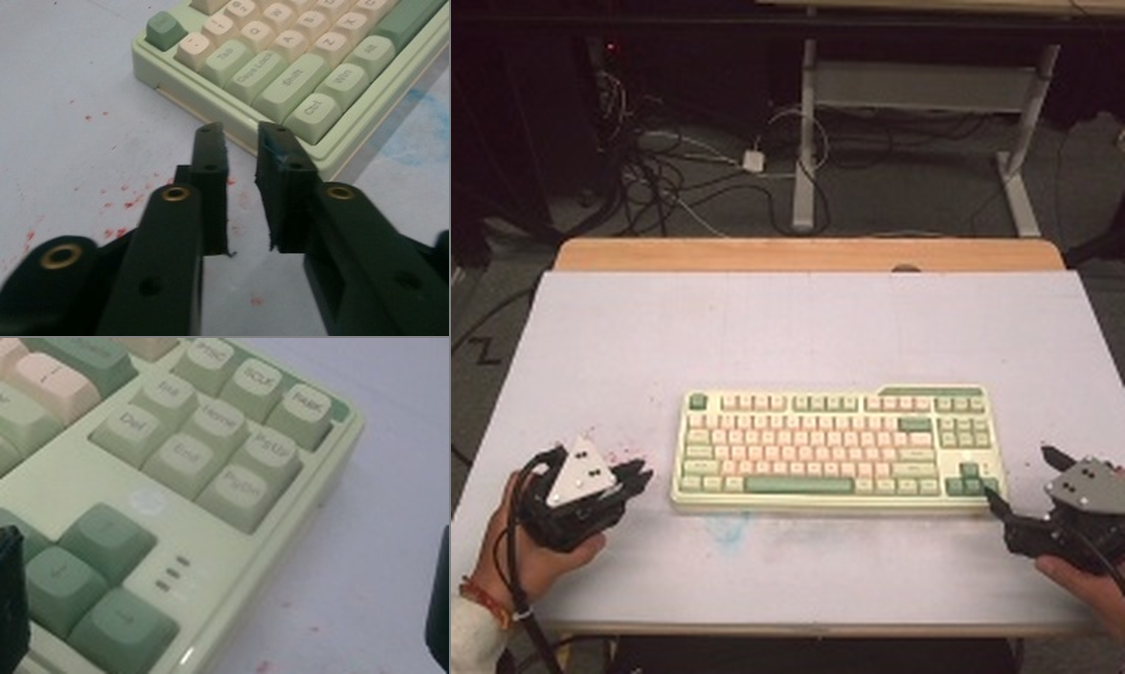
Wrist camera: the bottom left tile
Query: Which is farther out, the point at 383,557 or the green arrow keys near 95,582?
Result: point at 383,557
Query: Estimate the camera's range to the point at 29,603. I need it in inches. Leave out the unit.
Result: 4.9
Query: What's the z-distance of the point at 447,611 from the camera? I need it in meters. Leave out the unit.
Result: 0.097
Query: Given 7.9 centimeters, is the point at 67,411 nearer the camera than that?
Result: Nope.
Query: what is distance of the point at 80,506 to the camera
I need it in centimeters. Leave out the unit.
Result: 15.0
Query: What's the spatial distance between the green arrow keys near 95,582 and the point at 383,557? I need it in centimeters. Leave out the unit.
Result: 11.9
